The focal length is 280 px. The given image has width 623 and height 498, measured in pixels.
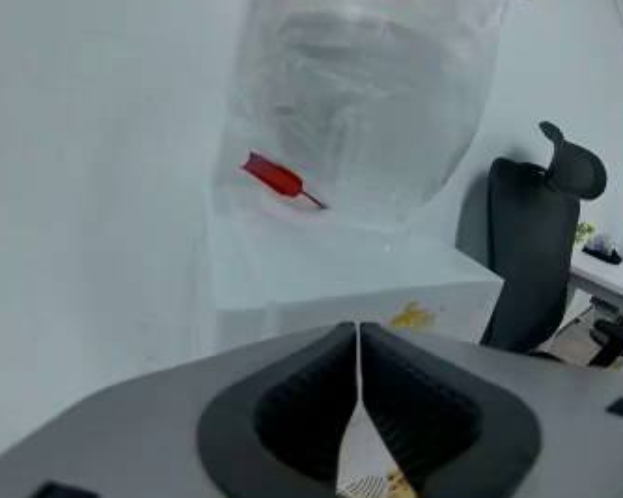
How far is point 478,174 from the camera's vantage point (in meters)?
0.568

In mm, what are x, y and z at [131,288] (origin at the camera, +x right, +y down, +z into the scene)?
(-263, 65, 393)

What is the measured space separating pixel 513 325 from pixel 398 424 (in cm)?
72.5

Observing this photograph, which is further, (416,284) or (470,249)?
(470,249)

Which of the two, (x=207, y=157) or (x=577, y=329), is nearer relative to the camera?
(x=207, y=157)

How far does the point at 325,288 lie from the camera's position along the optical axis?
0.175 meters

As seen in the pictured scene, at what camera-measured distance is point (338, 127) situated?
187 mm

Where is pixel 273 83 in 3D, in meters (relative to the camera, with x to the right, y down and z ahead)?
(-0.032, -0.125, 0.191)

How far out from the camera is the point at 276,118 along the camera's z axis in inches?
7.77

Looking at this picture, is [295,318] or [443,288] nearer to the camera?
[295,318]

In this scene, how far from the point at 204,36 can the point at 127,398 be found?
1.228 ft

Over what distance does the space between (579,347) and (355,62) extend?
8.690 ft

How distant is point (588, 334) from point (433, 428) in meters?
2.848

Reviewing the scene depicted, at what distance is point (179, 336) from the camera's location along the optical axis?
454mm

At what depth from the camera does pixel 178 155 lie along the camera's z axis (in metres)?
0.338

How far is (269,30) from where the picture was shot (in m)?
0.186

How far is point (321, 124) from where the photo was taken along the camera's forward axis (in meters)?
0.188
